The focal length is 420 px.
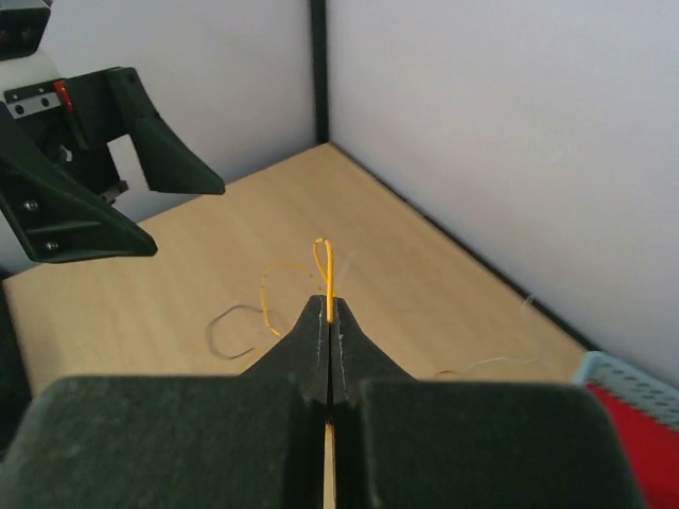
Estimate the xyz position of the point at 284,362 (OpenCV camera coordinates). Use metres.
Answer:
(-0.012, 0.022, 0.086)

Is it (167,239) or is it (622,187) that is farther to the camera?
(167,239)

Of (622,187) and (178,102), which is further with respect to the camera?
(178,102)

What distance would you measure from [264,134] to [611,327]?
2.537 feet

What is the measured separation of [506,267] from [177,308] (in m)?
0.580

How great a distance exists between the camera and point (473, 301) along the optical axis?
2.292 ft

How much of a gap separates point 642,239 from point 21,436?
2.109 feet

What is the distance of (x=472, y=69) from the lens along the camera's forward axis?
617mm

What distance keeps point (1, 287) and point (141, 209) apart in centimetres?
27.5

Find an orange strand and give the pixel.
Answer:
(330, 284)

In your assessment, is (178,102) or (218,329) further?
(178,102)

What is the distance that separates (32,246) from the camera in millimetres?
267

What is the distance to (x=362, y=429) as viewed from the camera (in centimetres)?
3.8

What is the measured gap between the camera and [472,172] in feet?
2.346

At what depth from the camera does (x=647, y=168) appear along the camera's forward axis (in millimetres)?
482

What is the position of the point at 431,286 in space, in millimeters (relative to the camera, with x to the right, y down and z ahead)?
(154, 51, 720)

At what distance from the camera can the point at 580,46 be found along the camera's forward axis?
480mm

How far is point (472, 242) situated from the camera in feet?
2.622
